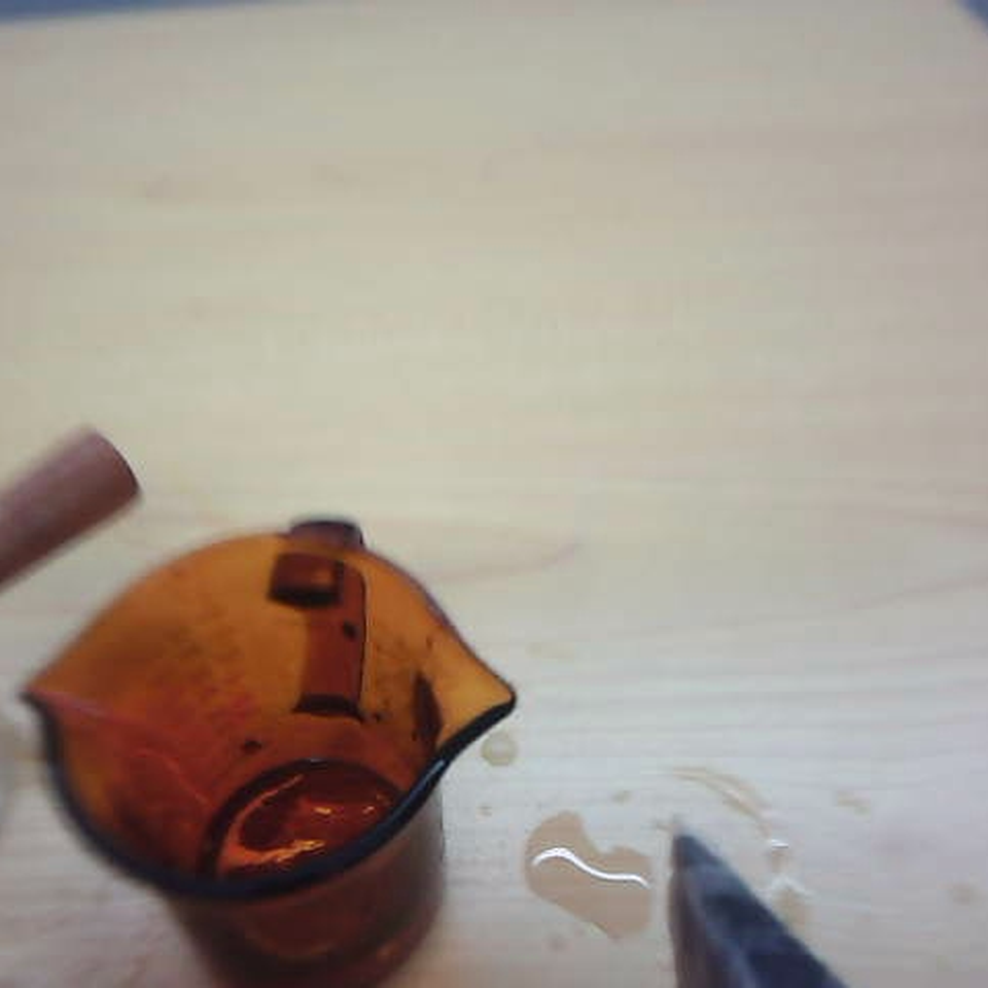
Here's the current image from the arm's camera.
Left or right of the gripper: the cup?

left

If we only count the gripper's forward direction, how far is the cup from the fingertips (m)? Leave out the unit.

0.065

